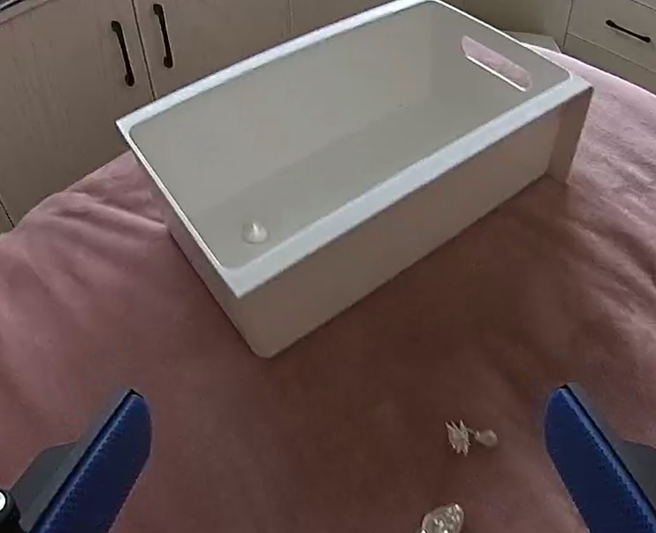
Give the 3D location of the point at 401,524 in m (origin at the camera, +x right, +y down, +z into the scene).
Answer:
(0.039, 0.140, 0.268)

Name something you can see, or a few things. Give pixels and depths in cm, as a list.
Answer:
- pink blanket (648, 309): 33.5 cm
- white bin (400, 239): 33.9 cm
- star earring (467, 437): 28.7 cm

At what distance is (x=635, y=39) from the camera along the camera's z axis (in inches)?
46.02

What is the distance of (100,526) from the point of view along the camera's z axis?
8.6 cm

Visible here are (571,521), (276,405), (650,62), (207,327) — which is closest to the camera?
(571,521)

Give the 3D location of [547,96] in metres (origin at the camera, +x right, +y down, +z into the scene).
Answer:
(0.149, -0.114, 0.334)

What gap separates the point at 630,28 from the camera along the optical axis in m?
1.163

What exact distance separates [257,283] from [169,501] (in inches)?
5.49

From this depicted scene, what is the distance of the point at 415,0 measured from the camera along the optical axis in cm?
42.7

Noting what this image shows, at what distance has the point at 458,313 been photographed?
1.153 feet

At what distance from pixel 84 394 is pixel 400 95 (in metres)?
0.367

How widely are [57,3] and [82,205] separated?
1.691 feet

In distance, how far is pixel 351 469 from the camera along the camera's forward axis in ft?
0.955

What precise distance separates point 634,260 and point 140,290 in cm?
36.5

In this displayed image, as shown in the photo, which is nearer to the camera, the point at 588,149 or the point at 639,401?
the point at 639,401

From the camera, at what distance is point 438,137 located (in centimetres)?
45.8

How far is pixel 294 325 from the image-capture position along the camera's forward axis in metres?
0.331

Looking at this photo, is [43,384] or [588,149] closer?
[43,384]
